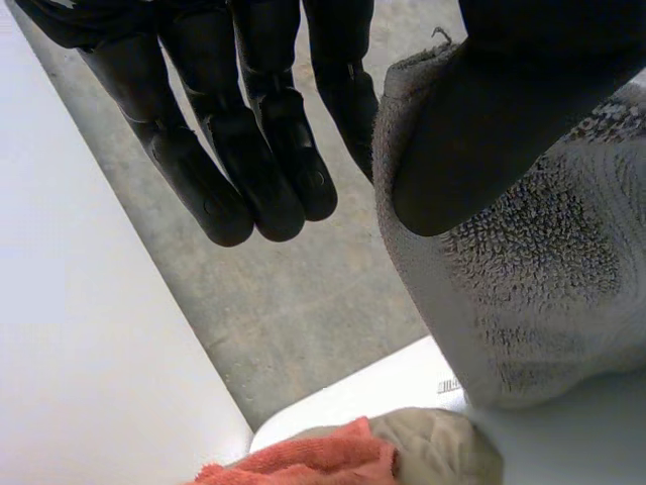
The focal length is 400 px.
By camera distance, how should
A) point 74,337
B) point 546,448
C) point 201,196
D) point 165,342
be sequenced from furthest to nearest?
point 165,342 → point 74,337 → point 546,448 → point 201,196

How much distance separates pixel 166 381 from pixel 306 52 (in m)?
0.452

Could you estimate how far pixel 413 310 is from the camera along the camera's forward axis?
1.864ft

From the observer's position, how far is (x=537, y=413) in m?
0.312

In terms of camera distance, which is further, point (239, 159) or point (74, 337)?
point (74, 337)

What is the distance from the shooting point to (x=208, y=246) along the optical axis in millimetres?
552

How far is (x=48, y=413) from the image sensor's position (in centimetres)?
31.6

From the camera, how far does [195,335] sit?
21.97 inches

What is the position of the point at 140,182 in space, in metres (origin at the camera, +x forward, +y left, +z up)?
(0.542, 0.252, 0.087)

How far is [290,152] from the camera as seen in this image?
0.131 metres

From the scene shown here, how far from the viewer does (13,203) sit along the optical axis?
0.385m

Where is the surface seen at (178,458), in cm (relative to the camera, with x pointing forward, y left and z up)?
(42.2, 15.6, -22.8)

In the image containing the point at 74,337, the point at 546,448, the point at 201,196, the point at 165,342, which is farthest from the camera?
the point at 165,342

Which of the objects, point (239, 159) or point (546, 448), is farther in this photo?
point (546, 448)

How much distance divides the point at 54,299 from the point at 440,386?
0.402 metres

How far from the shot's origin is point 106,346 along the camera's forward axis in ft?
1.329

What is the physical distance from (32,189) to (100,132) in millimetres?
153

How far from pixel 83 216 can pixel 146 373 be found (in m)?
0.197

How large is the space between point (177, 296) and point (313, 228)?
0.213 m

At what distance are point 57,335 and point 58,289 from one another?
4.9cm

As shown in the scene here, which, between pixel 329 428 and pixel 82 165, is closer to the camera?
pixel 329 428

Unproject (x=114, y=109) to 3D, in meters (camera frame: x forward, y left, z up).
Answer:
(0.531, 0.283, 0.184)

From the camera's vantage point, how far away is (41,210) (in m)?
0.410
